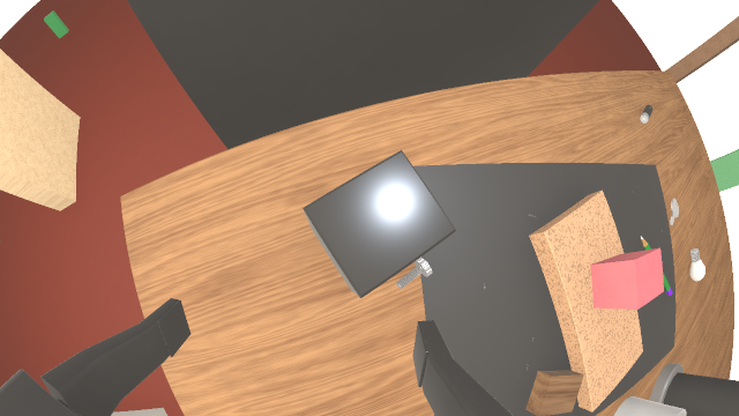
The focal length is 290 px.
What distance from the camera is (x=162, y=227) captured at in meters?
0.172

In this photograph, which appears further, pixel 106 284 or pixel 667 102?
pixel 106 284

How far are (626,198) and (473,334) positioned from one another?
0.248 metres

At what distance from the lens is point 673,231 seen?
24.8 cm

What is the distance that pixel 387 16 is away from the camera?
1.483ft

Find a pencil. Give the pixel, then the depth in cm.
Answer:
(666, 286), 21.8 cm

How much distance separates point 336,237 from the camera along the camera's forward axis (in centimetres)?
12.1

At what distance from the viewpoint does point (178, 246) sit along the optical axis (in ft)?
0.561

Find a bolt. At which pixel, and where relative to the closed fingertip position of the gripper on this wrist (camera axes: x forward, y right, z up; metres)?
(418,269), offset (0.091, 0.059, 0.004)

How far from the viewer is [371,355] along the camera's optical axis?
6.84 inches

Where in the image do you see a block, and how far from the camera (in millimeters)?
(378, 223), 125 millimeters

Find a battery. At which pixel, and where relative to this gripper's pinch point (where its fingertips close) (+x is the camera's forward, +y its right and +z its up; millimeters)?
(646, 113), offset (179, 436, 182)

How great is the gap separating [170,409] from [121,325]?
44.0 centimetres

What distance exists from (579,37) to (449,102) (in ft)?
9.030

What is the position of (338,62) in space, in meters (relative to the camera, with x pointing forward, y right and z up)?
(0.544, -0.063, 0.300)

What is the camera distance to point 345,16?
422mm

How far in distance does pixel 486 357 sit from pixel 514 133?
187 mm

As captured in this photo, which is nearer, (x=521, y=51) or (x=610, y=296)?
(x=610, y=296)

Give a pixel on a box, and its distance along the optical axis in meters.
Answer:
(570, 291), 0.180 meters

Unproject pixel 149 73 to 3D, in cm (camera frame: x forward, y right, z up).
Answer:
(116.8, -124.1, 75.9)

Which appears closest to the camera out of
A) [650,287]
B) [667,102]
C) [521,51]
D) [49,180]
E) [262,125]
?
[650,287]

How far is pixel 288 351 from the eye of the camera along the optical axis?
0.167 meters

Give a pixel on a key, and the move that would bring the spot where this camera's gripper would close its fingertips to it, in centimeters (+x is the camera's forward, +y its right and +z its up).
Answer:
(674, 210), offset (16.2, 47.6, 3.9)
